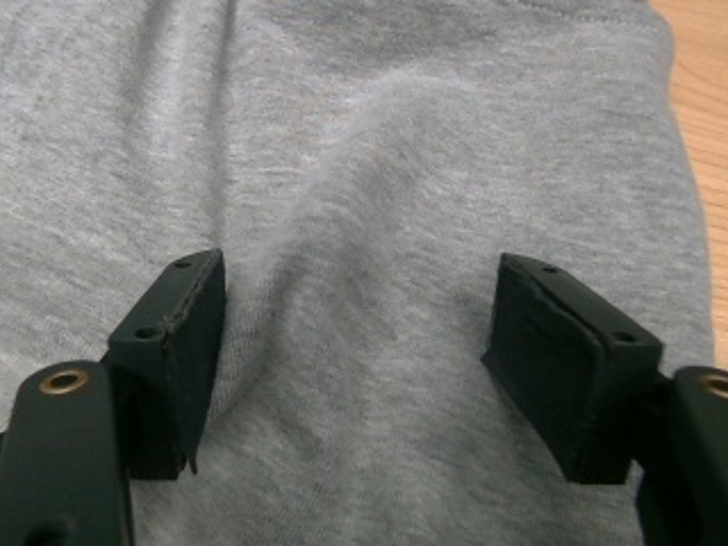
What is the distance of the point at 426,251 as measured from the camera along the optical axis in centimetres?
10.3

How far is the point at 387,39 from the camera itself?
141 mm

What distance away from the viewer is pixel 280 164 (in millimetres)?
117

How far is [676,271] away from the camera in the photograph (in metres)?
0.104

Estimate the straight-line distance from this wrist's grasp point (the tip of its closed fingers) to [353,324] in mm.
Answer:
18

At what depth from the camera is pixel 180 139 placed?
0.115 meters

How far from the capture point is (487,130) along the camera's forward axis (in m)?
0.130

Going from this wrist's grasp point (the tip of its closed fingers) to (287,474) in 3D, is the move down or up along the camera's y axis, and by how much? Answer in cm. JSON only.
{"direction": "down", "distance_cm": 2.7}

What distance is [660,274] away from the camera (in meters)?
0.104

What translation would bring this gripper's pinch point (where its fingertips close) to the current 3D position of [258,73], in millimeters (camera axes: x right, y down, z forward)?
(-28, -62, 22)

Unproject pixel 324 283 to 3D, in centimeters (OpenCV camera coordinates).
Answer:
(-0.8, 0.2, 9.5)

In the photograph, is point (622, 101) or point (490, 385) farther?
point (622, 101)

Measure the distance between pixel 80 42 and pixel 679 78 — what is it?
17.7 cm

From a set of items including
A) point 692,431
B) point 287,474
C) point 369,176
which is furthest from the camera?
point 369,176

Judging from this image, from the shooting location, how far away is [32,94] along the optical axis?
0.118m

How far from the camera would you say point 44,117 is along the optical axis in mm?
115

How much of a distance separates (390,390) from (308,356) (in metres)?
0.016

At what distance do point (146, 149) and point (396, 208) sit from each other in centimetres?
6.0

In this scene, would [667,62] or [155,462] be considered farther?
[667,62]

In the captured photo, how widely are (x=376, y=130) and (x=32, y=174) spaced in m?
0.080

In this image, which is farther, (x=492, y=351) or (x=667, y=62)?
(x=667, y=62)

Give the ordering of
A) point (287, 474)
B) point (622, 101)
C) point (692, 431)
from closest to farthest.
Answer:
1. point (692, 431)
2. point (287, 474)
3. point (622, 101)

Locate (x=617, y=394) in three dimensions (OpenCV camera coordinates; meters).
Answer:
(0.034, 0.017, 0.070)

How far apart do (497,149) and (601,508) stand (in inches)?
3.20

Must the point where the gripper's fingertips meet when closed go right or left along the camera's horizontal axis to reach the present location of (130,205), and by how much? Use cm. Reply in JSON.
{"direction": "left", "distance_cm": 4.9}

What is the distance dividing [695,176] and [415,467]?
10.8 cm

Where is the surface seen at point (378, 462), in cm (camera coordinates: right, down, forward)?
(0.2, 3.2, 8.4)
